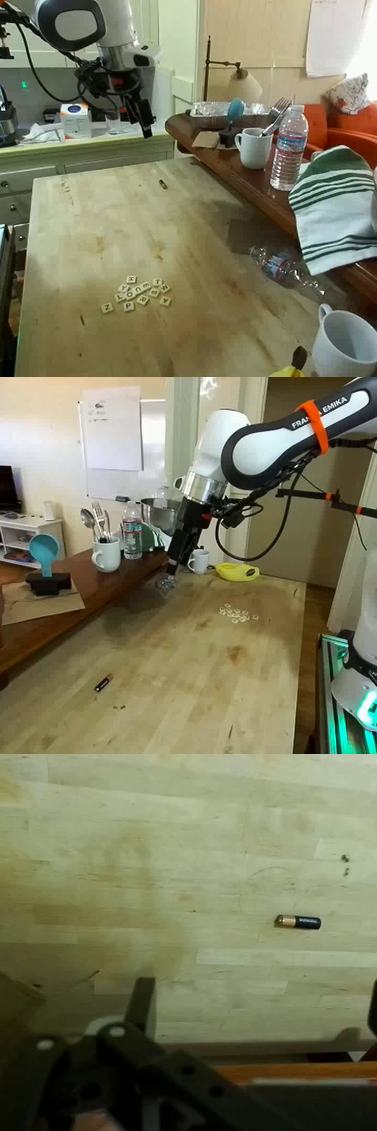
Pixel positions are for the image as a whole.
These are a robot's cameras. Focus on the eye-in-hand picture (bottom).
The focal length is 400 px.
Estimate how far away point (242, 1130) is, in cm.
7.1
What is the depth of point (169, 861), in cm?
39.7
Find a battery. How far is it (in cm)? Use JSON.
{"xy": [298, 922], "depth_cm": 45.4}
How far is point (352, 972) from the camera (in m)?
0.525
